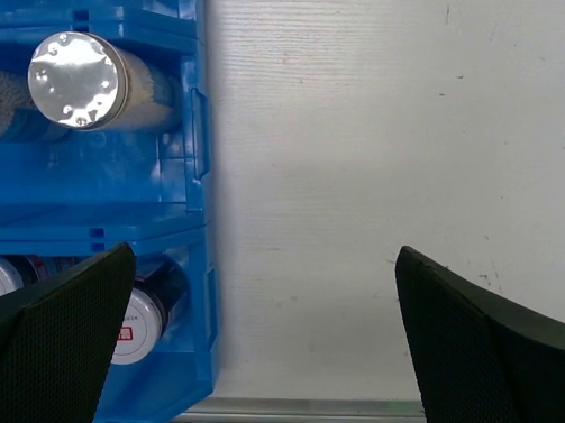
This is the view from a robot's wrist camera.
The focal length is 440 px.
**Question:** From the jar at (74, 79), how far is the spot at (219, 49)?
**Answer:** Around 0.171 meters, point to point.

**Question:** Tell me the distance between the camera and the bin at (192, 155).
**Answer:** Approximately 0.364 meters.

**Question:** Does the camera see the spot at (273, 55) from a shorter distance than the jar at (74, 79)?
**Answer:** no

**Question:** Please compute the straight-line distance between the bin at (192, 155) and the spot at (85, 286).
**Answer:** 0.259 meters or so.

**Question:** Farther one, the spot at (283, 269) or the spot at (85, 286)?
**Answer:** The spot at (283, 269) is farther.

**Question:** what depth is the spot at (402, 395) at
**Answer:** Its depth is about 0.440 meters.

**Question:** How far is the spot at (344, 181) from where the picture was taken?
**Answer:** Somewhere near 0.412 meters.

